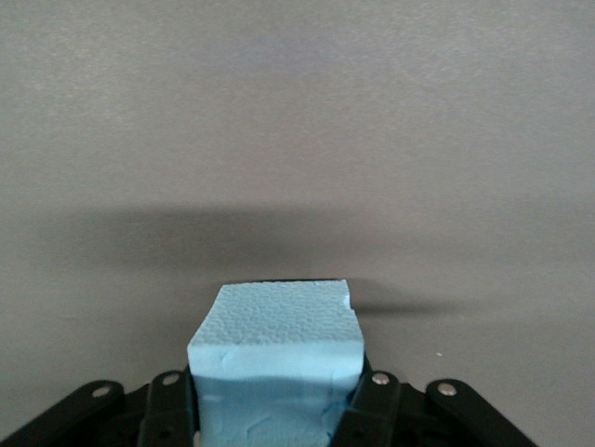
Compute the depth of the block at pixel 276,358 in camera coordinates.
12.1 cm
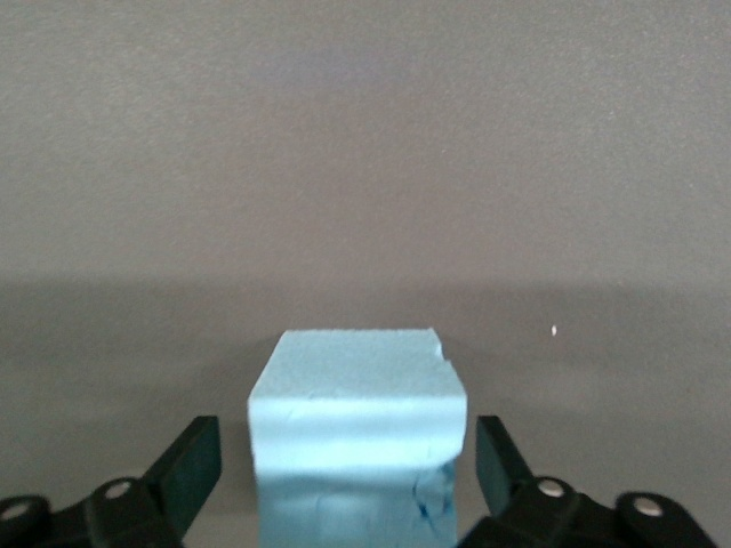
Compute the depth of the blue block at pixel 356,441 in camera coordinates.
11.4 cm
